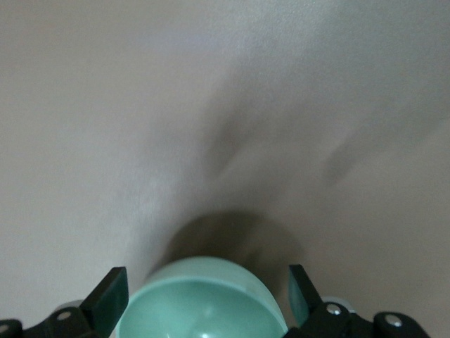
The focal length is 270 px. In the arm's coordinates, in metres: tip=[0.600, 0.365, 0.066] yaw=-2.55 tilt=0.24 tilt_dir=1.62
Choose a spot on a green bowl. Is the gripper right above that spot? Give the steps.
Green bowl: pixel (199, 297)
Spot straight below the gripper: (223, 215)
Gap right in the picture ≈ -0.019 m
Gap up in the picture ≈ -0.073 m
Picture right, in the arm's axes = (cos(yaw), sin(yaw)) = (cos(-2.55), sin(-2.55)) = (-0.830, -0.558)
Picture up, in the arm's axes = (-sin(yaw), cos(yaw)) = (0.558, -0.830)
Move = gap right · picture right + gap up · picture up = -0.019 · (-0.830, -0.558) + (-0.073) · (0.558, -0.830) = (-0.025, 0.071) m
Goal = tip + move = (0.600, 0.365) + (-0.025, 0.071) = (0.575, 0.436) m
Distance to move = √((-0.025)² + 0.071²) = 0.075 m
Lined up (within 0.02 m)? 0.075 ≥ 0.02, so no
